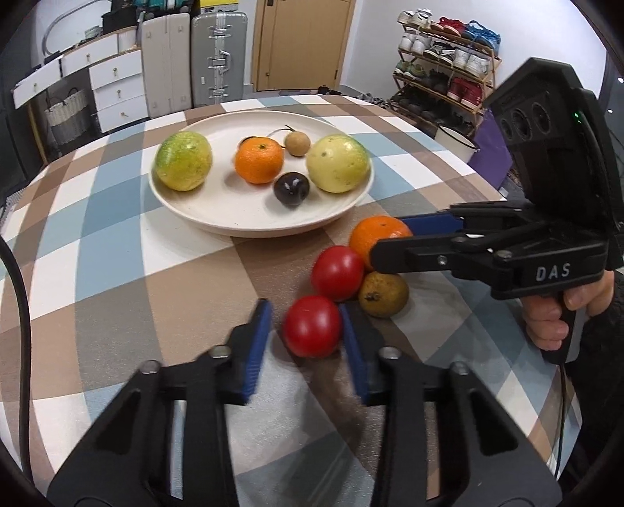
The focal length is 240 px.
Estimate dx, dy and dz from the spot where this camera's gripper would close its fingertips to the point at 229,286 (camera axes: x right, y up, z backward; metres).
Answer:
(-0.045, 0.009, -0.008)

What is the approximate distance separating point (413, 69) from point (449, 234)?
170.6 cm

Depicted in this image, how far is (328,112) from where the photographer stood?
35.7cm

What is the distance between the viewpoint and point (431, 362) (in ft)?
0.39

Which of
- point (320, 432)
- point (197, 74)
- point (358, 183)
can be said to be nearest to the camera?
point (320, 432)

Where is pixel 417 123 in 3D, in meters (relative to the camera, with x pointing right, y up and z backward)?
(0.744, 0.798, -1.320)

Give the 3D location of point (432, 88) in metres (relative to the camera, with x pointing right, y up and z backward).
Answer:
(0.811, 0.986, -1.122)

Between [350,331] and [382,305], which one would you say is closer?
[350,331]

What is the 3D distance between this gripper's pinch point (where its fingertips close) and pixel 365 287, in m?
0.04

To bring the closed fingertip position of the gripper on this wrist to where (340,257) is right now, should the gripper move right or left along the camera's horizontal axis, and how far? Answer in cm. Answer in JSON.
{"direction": "right", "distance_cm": 1.9}

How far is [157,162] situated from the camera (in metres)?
0.15

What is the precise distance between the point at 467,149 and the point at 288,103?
1.06 meters

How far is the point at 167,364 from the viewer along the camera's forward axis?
10.1 cm

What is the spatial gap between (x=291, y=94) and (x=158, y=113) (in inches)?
45.75

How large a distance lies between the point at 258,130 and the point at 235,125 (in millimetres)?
29

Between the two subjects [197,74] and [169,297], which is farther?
[197,74]

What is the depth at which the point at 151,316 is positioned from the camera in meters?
0.12

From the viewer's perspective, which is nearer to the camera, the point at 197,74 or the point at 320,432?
the point at 320,432

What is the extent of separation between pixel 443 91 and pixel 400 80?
0.36 meters

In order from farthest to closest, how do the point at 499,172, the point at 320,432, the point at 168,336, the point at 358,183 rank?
the point at 499,172 > the point at 358,183 > the point at 168,336 > the point at 320,432

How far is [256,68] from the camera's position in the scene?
1.66 meters

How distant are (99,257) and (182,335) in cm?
9.9

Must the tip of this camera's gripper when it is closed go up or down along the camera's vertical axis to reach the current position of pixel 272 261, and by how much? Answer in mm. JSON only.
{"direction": "up", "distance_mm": 23}

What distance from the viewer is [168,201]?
157 mm

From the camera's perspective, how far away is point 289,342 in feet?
0.35

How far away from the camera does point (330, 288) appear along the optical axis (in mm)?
122

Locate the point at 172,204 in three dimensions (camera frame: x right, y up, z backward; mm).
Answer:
(-101, 30, -161)
